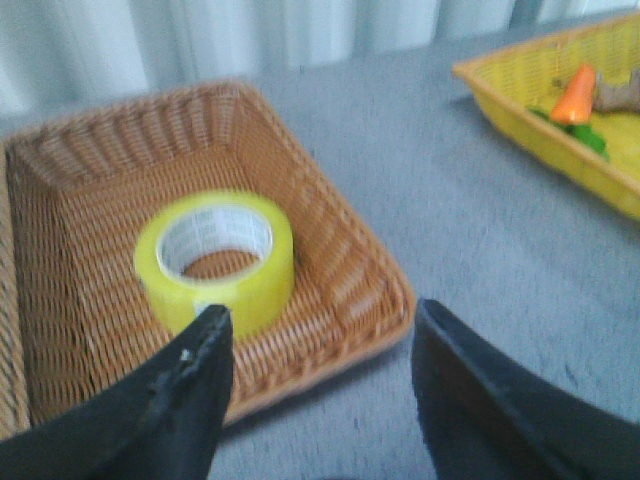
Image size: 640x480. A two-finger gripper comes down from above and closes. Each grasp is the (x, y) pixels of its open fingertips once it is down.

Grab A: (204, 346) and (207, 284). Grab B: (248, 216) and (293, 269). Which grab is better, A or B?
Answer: A

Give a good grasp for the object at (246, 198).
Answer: [[227, 253], [316, 246]]

